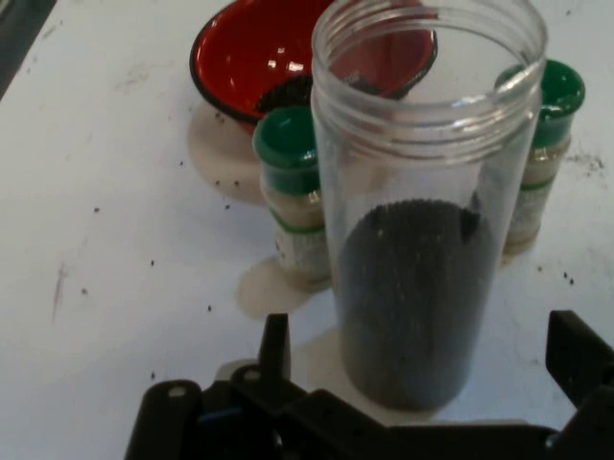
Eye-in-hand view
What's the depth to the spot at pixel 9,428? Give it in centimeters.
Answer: 29.4
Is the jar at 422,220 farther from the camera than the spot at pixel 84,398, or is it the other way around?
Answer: spot at pixel 84,398
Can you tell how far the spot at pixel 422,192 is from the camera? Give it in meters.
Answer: 0.173
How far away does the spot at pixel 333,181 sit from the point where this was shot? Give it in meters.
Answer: 0.190
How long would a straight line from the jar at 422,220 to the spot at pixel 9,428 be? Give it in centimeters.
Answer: 24.0
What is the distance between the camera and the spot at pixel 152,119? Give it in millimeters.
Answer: 431
